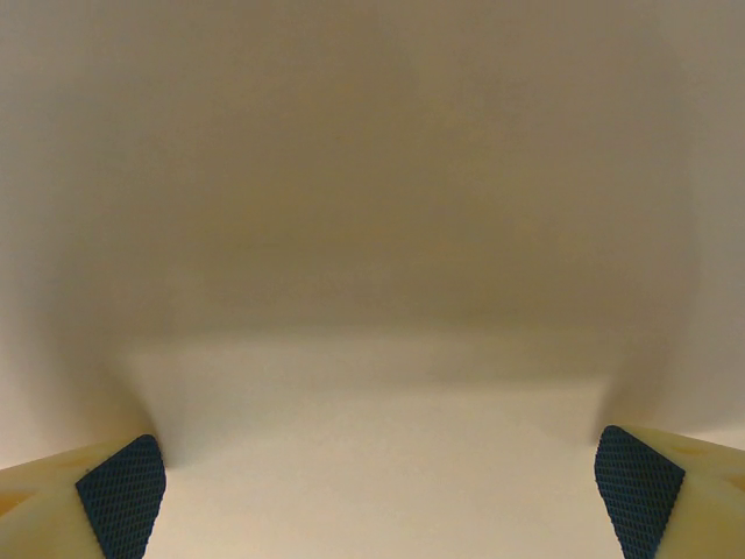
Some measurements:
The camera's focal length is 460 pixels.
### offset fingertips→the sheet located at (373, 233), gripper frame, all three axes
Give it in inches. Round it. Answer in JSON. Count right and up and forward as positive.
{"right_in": 0, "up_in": 2, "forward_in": 0}

